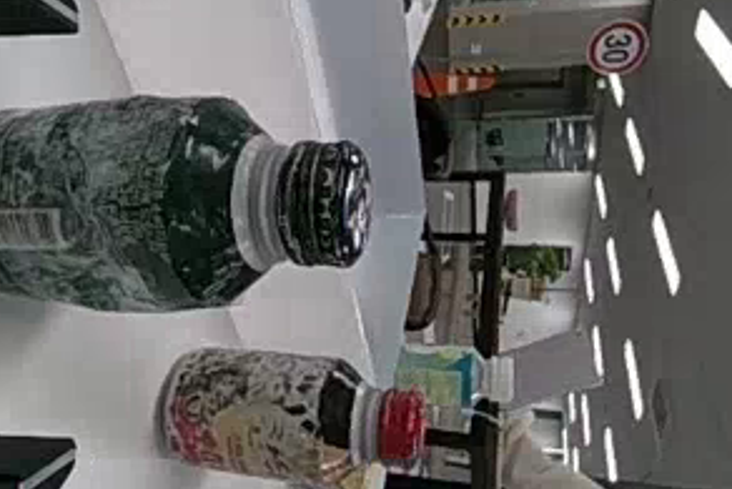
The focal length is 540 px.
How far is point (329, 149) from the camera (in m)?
0.15
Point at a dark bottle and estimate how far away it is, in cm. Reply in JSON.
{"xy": [124, 206], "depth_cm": 14.7}
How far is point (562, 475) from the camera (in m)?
1.55
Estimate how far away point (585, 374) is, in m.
1.31
